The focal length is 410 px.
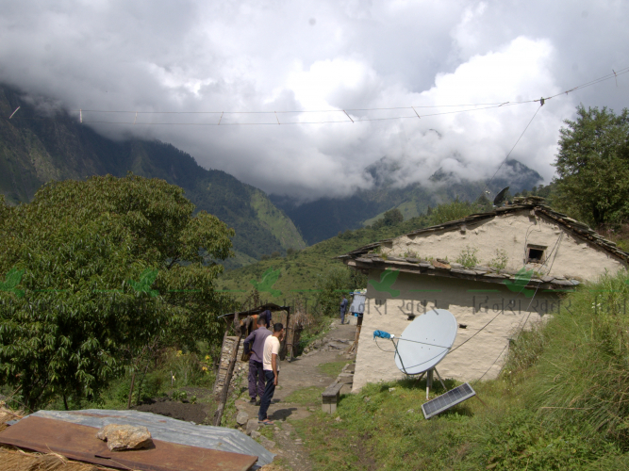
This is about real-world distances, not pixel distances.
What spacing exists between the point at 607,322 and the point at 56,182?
16.9 m

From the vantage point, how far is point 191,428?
4.08 metres

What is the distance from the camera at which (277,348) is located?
23.8 feet

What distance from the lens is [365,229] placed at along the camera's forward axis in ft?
245

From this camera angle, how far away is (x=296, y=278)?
5010 cm

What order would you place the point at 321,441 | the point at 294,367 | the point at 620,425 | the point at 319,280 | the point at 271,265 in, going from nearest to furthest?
the point at 620,425, the point at 321,441, the point at 294,367, the point at 319,280, the point at 271,265

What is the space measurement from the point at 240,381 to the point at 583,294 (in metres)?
8.60

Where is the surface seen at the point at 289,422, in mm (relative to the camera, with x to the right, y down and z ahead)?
(-449, 3554, 7849)

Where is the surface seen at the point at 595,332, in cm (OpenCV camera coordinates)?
(356, 124, 493)

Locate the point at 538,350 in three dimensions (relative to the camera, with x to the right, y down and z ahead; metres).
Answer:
(4.50, 2.32, 7.90)

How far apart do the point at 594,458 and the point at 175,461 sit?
4107 millimetres

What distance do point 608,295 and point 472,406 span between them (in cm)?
293

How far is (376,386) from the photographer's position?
355 inches

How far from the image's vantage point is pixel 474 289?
30.1ft

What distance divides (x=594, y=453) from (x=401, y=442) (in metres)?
2.63

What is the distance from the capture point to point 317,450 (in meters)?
6.51

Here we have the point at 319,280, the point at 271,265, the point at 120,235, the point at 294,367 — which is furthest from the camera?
the point at 271,265

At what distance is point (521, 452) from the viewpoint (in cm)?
444

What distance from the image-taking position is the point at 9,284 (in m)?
7.20

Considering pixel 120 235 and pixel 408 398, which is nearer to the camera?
pixel 408 398

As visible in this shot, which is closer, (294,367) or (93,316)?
(93,316)

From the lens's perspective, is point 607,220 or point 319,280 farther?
point 319,280

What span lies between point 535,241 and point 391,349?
173 inches
